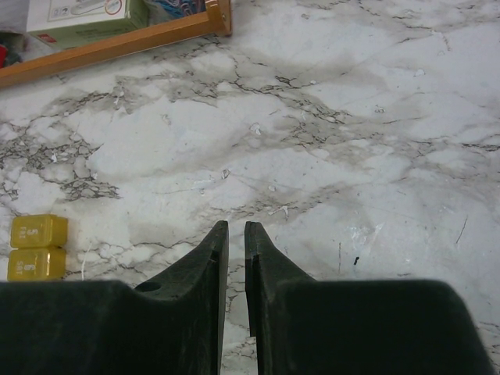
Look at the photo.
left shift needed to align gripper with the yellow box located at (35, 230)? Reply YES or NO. YES
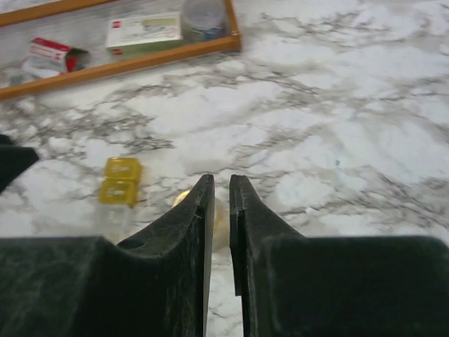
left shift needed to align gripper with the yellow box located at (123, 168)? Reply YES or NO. YES
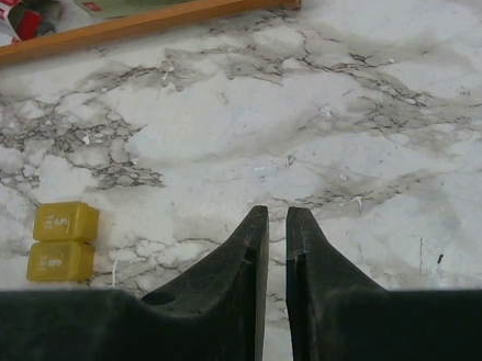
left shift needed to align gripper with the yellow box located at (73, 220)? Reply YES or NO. YES
